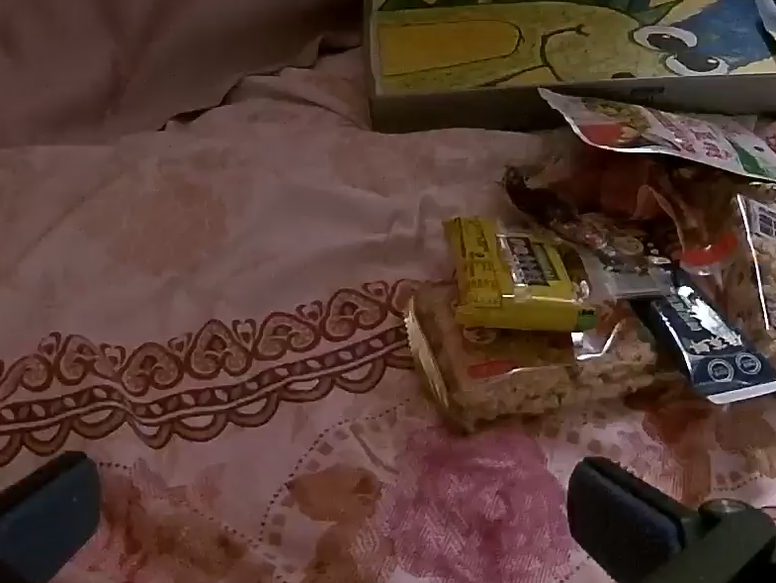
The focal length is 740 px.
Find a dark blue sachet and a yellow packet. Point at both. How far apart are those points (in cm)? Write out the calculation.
Dark blue sachet: at (713, 351), depth ≈ 28.7 cm
Yellow packet: at (510, 277), depth ≈ 31.5 cm
Offset across the image ≈ 9.3 cm
Depth offset = 31.5 - 28.7 = 2.8 cm
Straight-line distance = √(offset across the image² + depth offset²) = √(9.3² + 2.8²) = 9.7 cm
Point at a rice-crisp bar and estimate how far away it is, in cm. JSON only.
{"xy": [510, 376], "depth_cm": 29.5}
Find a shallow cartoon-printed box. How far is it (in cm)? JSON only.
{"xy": [584, 25], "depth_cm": 55.7}
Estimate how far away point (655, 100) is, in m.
0.442
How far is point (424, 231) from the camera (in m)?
0.382
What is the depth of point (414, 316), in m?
0.329
